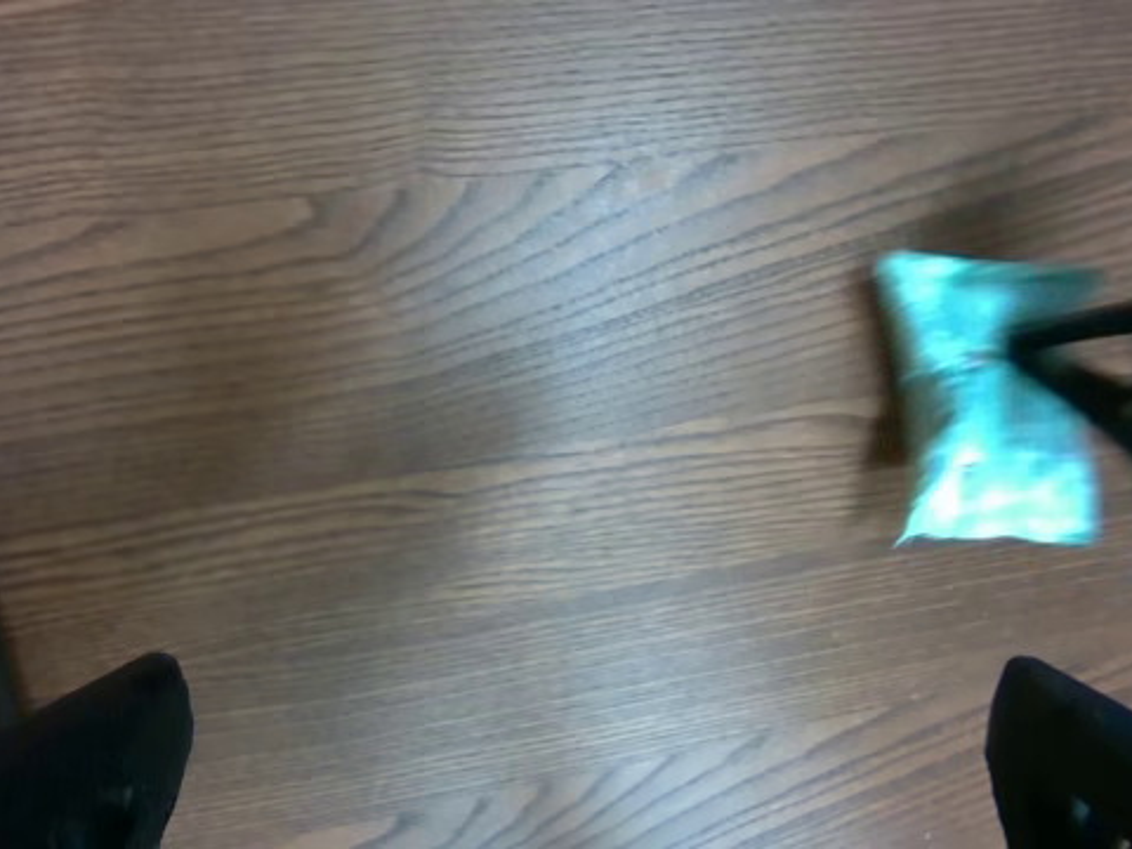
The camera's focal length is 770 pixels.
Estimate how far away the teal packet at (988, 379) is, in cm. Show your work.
True span ≈ 12.6 cm
Opposite edges: (988, 262), (988, 538)
Span in pixels = 538 − 262 = 276 px
Depth = focal length × true span ÷ span in pixels = 770 × 12.6 ÷ 276 = 35.2 cm
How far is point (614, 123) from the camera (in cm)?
33.3
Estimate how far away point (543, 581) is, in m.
0.360
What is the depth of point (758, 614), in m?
0.378
